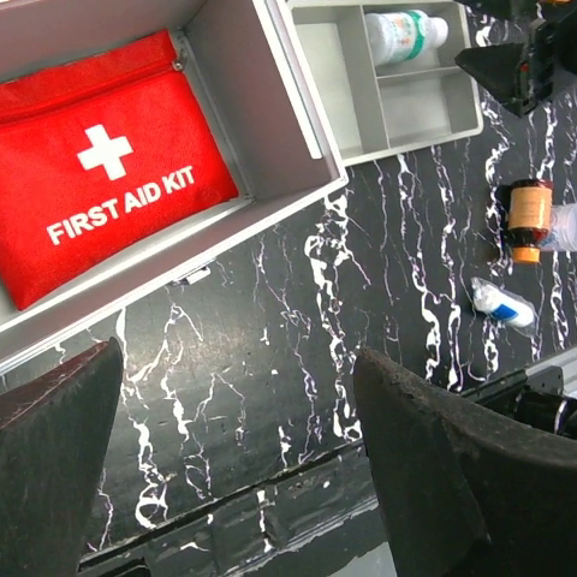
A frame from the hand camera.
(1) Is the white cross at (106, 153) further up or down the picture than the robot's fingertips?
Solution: Up.
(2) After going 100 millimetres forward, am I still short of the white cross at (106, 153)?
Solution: Yes.
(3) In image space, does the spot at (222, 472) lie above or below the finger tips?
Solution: Below.
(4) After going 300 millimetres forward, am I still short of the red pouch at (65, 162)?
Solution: No.
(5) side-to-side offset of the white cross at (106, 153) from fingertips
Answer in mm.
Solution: 90 millimetres left.
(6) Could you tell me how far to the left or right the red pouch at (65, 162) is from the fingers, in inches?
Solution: 4.5 inches left.
